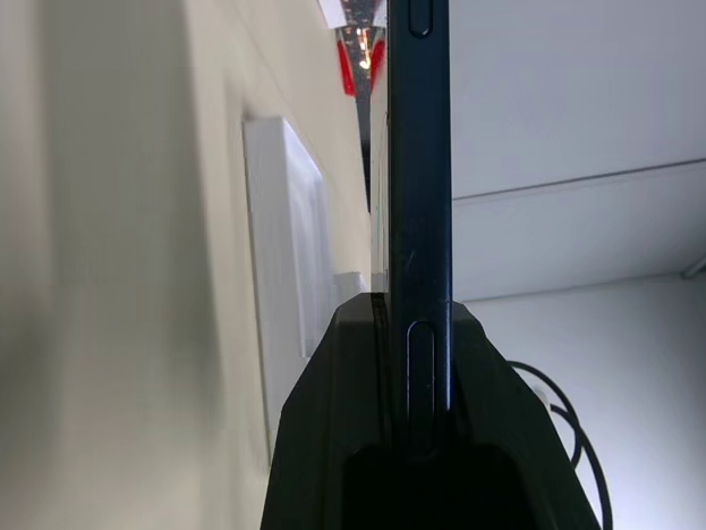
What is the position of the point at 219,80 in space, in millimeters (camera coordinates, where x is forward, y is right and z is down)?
(210, -63, -88)

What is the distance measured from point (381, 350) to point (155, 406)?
3.47 inches

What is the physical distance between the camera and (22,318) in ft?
0.291

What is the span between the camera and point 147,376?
0.125m

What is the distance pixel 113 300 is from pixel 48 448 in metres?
0.038

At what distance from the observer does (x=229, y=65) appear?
22.5 cm

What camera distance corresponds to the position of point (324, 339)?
0.076 meters

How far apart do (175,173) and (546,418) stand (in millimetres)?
143

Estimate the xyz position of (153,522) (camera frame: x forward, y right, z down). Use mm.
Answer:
(120, -55, 71)

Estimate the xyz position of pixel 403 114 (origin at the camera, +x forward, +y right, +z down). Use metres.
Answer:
(0.066, 0.008, -0.022)

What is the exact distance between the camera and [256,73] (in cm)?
26.8

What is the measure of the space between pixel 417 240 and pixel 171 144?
4.98 inches

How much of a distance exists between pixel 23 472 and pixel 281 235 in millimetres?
154

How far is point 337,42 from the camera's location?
0.694 m

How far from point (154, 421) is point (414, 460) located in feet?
0.306

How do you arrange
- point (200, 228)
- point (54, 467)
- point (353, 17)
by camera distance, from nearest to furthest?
point (54, 467) < point (200, 228) < point (353, 17)

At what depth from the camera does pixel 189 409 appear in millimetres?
144

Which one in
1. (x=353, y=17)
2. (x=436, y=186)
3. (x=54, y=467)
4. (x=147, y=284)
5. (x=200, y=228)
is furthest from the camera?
(x=353, y=17)

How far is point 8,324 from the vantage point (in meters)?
0.086

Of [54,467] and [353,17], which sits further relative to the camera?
[353,17]

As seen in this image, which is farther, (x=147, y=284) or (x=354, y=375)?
(x=147, y=284)

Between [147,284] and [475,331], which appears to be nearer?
[475,331]

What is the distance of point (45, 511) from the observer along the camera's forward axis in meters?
0.089
